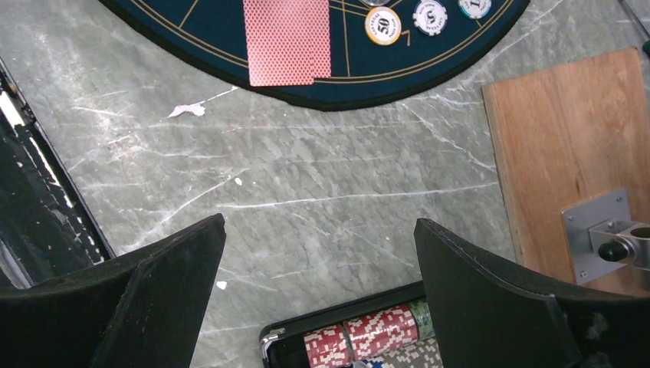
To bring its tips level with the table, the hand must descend 20.0 cm.
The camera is 34.6 cm above the table.
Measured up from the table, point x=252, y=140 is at 0.0 cm.
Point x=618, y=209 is 1.6 cm above the table.
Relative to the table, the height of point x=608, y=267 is 1.5 cm.
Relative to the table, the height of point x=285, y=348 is 3.4 cm.
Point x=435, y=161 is 0.0 cm above the table.
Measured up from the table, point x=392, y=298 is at 2.2 cm.
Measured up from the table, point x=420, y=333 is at 4.5 cm.
